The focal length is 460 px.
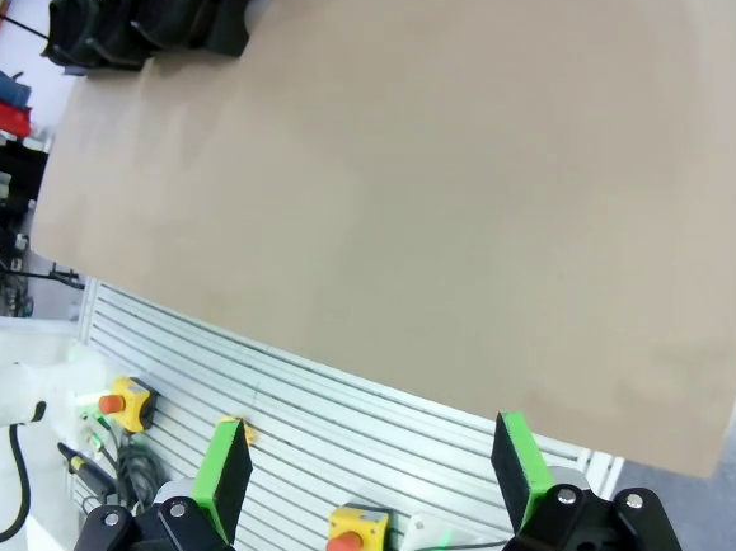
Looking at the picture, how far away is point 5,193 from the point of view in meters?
1.36

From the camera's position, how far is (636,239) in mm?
391

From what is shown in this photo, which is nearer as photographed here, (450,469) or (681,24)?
(681,24)

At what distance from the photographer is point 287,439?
66.4 centimetres

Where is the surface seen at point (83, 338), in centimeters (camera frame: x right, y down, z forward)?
(-63.5, 13.5, 89.0)

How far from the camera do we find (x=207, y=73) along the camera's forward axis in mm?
629

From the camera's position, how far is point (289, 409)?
26.29 inches

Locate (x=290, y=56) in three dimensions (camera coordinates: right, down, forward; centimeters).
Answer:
(-10.3, -29.6, 57.0)

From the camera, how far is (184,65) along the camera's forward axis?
65.3cm

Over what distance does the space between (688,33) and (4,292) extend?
3.64 metres

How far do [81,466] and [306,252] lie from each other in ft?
2.51

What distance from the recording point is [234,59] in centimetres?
61.0

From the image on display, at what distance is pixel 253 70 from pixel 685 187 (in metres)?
0.56

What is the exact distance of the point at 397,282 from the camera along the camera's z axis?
0.48m

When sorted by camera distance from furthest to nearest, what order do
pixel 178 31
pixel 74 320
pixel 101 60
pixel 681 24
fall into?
pixel 74 320 > pixel 101 60 > pixel 178 31 > pixel 681 24

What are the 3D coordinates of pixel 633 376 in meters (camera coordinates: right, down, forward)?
(0.250, 0.093, 0.379)

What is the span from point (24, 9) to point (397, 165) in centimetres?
573.3

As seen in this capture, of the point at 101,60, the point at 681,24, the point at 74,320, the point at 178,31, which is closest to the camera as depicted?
the point at 681,24

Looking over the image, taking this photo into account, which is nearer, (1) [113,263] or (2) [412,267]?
(2) [412,267]

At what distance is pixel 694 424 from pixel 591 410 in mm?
110

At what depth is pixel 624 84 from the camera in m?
0.41

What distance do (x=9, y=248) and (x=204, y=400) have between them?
269.0cm

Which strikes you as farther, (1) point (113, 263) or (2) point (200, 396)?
(2) point (200, 396)
